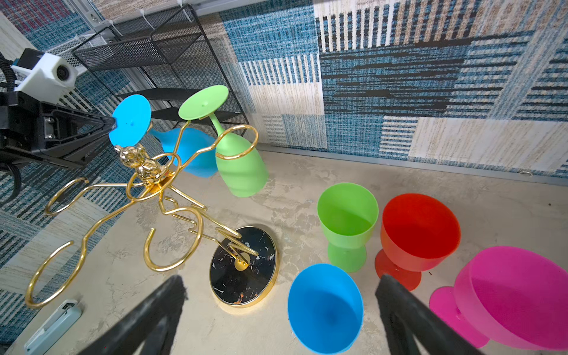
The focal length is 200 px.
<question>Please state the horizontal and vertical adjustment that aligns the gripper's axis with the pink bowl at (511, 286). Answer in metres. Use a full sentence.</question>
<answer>In the end effector's frame, pointing the fingers straight at the pink bowl at (511, 286) calls for a shift of 0.270 m right and 0.125 m down.</answer>
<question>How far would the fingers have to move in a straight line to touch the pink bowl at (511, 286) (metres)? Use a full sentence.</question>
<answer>The gap between the jaw tips and the pink bowl at (511, 286) is about 0.310 m.</answer>
